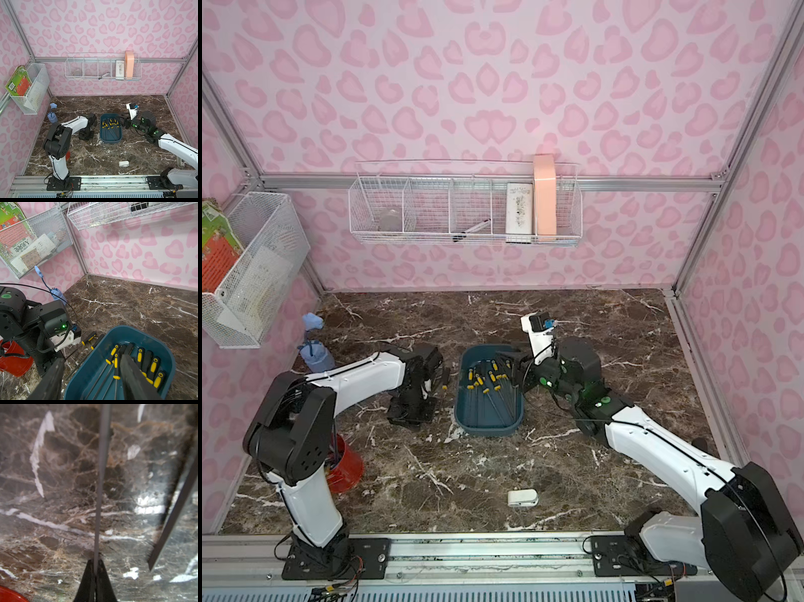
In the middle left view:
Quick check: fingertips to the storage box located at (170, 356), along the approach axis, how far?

Roughly 9.9 centimeters.

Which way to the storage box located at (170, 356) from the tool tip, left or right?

Right, I think.

